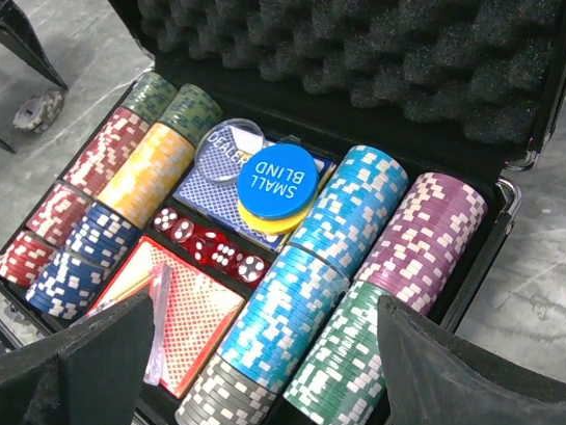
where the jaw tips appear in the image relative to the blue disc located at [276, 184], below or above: Below.
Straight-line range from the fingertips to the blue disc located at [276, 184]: 129 millimeters.
